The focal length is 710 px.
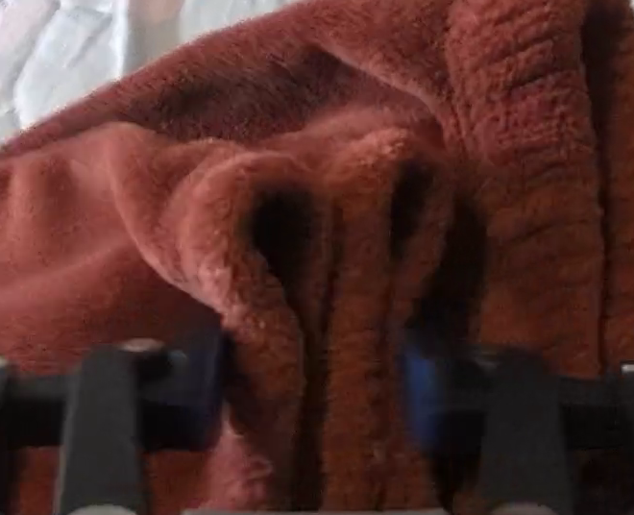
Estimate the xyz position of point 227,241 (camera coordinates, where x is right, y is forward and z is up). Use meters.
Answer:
(-0.014, 0.114, 0.002)

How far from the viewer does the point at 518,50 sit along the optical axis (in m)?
0.128

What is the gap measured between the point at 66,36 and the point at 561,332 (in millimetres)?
361

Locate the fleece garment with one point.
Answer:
(156, 210)

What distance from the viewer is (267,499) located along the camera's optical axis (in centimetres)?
10.9

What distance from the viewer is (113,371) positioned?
0.090 metres

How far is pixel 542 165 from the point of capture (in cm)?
12.8

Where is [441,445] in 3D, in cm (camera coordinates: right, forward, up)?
(1.6, 9.4, -2.5)

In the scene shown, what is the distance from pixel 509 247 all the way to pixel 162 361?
0.066 meters

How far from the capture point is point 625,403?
0.082m

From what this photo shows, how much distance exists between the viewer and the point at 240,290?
0.112m

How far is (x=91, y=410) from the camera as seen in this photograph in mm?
81

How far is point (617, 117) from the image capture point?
0.133 metres
